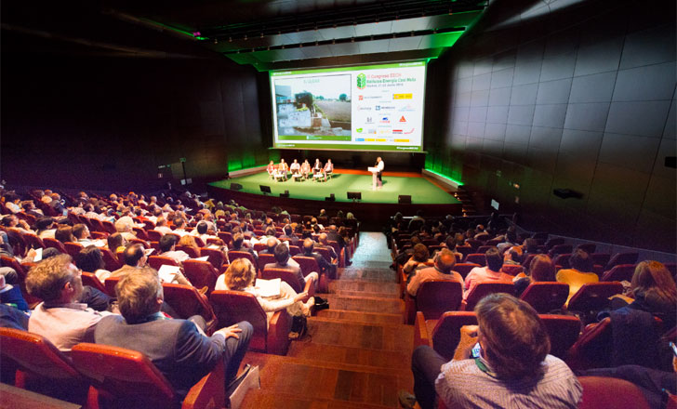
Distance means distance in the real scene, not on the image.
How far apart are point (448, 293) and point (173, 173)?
12.5 m

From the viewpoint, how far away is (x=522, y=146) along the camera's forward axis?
7520mm

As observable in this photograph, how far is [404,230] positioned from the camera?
24.0 feet

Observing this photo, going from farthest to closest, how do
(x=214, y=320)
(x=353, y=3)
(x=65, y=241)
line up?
(x=353, y=3) → (x=65, y=241) → (x=214, y=320)

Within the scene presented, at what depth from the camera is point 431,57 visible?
42.1ft

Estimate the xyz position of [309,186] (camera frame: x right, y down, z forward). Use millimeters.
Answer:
(-1245, -770, 12531)

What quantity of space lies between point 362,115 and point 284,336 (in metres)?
12.2

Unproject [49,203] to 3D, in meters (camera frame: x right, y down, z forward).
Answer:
(-6.59, -0.03, 6.73)

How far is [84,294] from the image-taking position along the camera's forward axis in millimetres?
2049

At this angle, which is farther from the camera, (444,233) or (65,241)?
(444,233)

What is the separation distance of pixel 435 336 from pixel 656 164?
471cm

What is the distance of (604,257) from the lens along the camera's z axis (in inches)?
166

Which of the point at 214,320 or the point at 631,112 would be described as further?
the point at 631,112

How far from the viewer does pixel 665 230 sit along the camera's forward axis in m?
3.99

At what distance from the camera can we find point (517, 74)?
25.0 ft

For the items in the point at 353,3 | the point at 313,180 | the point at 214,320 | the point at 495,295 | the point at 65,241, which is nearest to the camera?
the point at 495,295

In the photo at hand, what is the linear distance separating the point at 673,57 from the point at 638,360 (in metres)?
4.51

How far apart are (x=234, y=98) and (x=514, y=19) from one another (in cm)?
1193

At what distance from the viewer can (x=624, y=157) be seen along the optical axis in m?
4.70

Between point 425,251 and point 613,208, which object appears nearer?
point 425,251

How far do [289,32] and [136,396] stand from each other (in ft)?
37.4

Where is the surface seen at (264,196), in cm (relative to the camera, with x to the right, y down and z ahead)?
(-280, -30, 1117)

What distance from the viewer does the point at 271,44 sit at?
38.9 feet
